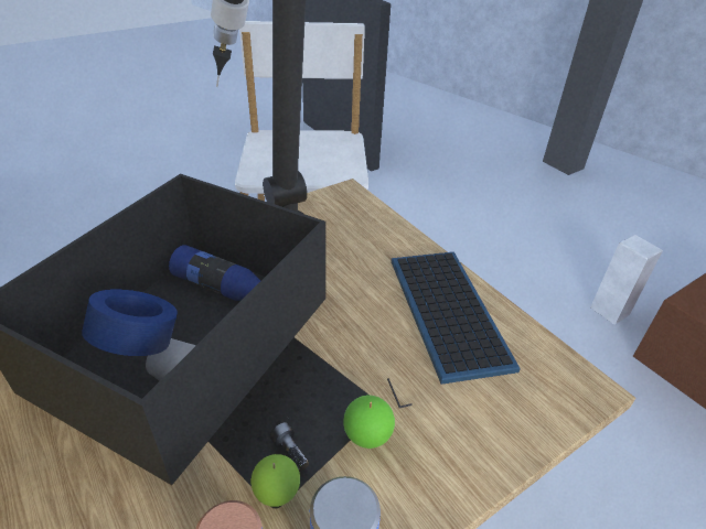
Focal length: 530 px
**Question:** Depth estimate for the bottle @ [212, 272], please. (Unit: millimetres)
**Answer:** Approx. 910 millimetres

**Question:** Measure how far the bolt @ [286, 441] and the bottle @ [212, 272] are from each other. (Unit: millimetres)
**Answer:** Approx. 342 millimetres

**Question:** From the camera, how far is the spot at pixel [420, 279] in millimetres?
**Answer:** Approx. 974 millimetres

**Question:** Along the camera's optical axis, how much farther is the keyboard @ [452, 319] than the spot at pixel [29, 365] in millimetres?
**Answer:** Approx. 230 millimetres

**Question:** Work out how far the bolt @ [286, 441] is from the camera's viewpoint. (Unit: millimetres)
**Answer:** Approx. 700 millimetres

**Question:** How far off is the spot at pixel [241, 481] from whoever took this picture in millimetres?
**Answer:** Approx. 680 millimetres

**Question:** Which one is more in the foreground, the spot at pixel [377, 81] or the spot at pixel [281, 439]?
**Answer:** The spot at pixel [281, 439]

